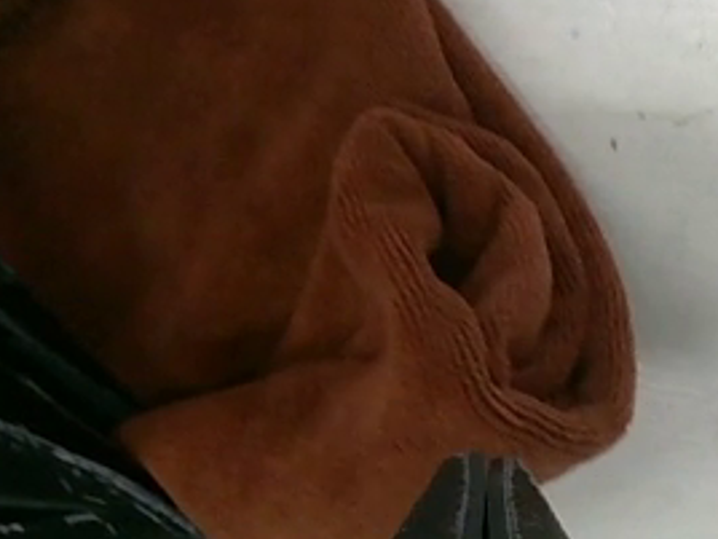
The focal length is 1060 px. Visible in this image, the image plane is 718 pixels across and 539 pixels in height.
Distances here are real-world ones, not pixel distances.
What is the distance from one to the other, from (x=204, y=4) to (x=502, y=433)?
118 millimetres

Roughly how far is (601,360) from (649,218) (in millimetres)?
34

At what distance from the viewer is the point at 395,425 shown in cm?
19.2

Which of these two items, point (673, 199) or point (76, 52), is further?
point (76, 52)

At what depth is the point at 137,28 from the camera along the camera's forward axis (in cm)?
24.8

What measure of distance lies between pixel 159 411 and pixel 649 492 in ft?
0.366

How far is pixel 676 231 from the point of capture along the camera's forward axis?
0.731 feet

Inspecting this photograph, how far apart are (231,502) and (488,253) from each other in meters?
0.070

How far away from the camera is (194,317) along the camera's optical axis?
25.2 centimetres

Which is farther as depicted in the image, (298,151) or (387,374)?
(298,151)

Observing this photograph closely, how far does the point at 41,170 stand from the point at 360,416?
0.112 metres

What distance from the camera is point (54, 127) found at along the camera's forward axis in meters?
0.260

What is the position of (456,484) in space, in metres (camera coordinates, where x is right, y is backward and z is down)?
(0.012, -0.129, 0.027)

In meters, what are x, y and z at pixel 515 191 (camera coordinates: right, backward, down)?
(0.033, -0.218, -0.016)

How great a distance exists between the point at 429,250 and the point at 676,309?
6.0cm

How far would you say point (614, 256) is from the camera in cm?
22.9

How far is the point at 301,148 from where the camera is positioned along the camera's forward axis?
239 mm

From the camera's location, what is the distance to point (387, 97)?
0.230m

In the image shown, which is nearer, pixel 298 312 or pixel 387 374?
pixel 387 374

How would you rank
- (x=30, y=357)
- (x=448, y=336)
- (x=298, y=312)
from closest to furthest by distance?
(x=448, y=336)
(x=30, y=357)
(x=298, y=312)

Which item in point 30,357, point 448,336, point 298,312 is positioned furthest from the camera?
point 298,312

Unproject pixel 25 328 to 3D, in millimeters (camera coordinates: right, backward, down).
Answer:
(-64, -215, 12)

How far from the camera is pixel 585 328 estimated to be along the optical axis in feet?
0.712
